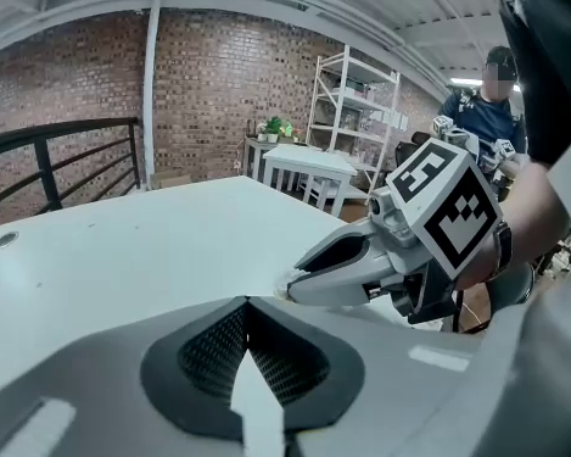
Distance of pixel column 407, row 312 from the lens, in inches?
approx. 6.5 inches
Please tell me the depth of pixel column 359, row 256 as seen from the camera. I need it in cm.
approx. 16.2 centimeters
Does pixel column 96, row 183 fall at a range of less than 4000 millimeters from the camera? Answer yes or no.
yes
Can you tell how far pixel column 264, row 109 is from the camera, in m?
approx. 2.121 meters
